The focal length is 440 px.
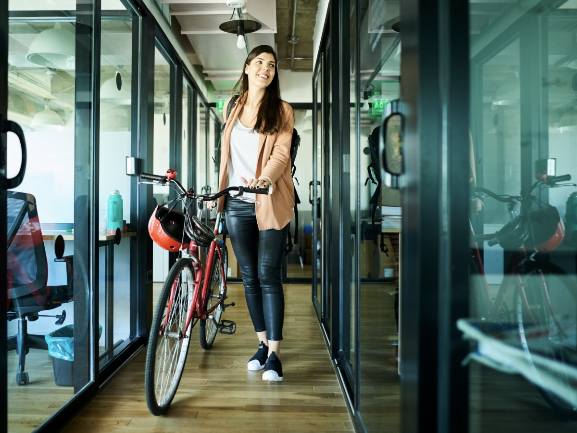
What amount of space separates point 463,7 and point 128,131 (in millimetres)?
2109

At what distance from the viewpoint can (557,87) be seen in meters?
0.64

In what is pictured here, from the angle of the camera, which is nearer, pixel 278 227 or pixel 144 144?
pixel 278 227

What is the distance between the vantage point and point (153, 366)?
1.58 metres

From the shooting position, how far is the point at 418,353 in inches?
29.0

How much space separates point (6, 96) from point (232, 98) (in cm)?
123

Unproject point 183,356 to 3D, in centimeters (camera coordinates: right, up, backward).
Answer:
(-44, -59, -186)

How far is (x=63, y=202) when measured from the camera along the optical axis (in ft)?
5.38

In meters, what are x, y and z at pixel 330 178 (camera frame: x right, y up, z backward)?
(0.24, 0.22, -2.57)

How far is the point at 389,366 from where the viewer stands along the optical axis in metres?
1.25

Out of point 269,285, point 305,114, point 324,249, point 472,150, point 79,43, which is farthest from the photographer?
point 305,114

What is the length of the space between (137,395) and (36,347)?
57cm

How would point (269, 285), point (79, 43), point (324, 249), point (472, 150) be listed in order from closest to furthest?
point (472, 150) → point (79, 43) → point (269, 285) → point (324, 249)

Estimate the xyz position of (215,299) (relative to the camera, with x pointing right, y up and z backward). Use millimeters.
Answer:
(-401, -459, -2438)

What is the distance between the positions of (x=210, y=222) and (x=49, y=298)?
3538 mm

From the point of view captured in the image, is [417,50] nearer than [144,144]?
Yes

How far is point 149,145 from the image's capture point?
268 cm

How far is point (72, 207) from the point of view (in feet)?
5.67

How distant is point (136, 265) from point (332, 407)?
4.73 feet

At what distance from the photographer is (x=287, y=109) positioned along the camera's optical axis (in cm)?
217

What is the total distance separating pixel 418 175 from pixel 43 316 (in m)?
1.41

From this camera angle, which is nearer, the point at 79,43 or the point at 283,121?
the point at 79,43

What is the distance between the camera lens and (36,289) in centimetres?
152
